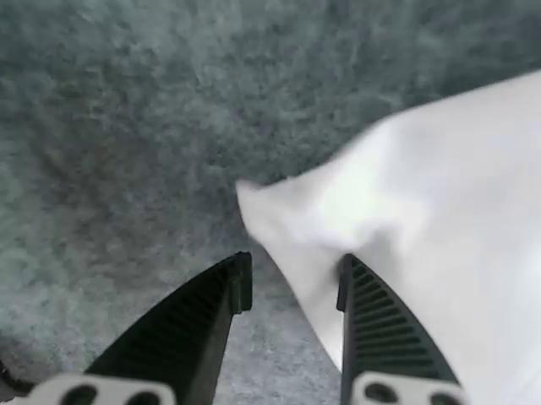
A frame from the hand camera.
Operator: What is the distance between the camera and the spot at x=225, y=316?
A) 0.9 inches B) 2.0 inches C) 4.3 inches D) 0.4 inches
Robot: C
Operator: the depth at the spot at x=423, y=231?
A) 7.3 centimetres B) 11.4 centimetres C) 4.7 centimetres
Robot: B
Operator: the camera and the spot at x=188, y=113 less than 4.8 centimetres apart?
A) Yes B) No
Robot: B
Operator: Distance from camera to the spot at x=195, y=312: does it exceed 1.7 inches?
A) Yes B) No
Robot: A
